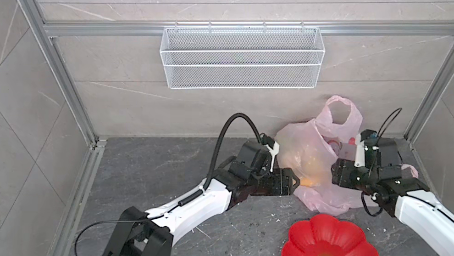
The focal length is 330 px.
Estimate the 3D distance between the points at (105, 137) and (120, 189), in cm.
26.9
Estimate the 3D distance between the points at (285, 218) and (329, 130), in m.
0.311
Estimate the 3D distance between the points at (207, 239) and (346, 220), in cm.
42.6
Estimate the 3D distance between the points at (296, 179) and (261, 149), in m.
0.184
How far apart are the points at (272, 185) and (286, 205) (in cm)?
26.6
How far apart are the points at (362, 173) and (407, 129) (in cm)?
62.0
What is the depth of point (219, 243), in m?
0.962
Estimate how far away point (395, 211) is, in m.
0.630
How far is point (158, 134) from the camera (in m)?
1.272
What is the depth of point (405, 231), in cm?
99.0
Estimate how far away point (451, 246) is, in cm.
50.7
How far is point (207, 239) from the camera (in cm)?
97.4
